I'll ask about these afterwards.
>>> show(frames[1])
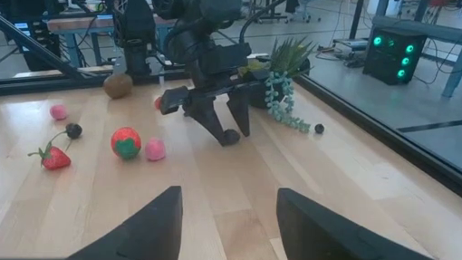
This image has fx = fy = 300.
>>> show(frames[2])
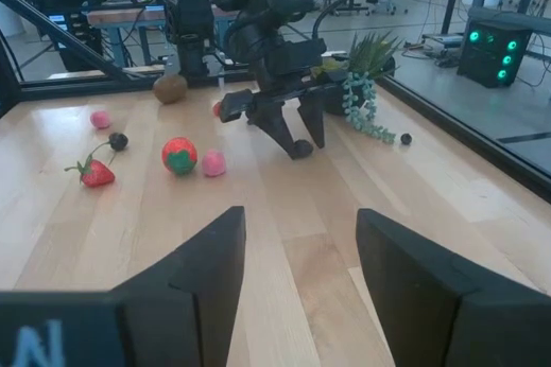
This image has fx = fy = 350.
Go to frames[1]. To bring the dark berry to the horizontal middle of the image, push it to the right.
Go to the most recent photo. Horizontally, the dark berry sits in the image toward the left.
